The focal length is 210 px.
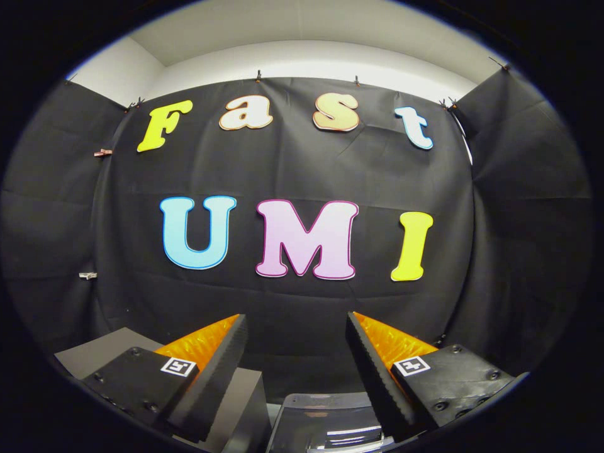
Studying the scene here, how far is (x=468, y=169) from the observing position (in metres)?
0.76

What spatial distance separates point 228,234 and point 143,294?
527 mm

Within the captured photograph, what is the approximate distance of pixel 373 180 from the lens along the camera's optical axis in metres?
0.73

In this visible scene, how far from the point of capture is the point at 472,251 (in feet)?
2.35

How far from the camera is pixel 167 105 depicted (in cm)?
75.8

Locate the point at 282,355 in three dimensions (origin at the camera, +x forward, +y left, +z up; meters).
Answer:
(0.655, 0.077, -0.575)

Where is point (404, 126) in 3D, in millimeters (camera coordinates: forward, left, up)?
(768, -478, 543)

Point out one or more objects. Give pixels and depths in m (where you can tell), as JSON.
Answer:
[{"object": "flat grey matte slab", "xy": [100, 352]}, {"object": "black cloth wall", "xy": [295, 170], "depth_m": 0.731}]

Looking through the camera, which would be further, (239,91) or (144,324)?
(239,91)

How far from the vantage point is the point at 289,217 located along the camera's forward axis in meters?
0.71

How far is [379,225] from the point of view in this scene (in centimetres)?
71.9

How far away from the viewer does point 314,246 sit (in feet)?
2.31

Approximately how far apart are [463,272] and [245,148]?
1.13m

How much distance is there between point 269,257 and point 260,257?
3.3 cm

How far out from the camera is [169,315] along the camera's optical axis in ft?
2.15

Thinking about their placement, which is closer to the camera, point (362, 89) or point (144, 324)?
point (144, 324)

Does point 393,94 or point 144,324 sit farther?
point 393,94

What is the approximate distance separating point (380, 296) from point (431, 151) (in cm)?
76.8
